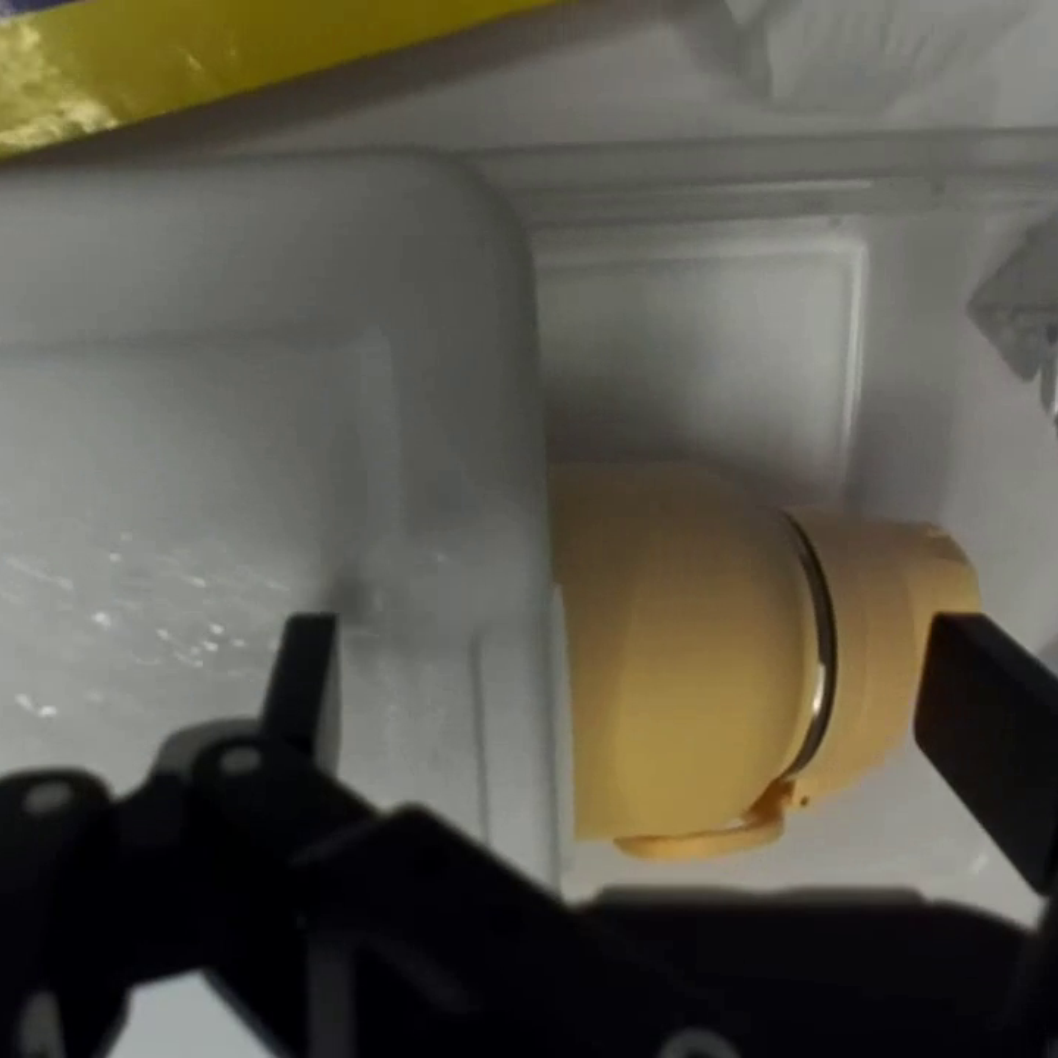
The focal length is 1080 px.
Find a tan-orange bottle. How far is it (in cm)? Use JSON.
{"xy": [694, 645], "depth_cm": 23.5}
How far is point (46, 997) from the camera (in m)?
0.083
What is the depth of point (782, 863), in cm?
35.0
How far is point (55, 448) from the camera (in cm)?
14.7
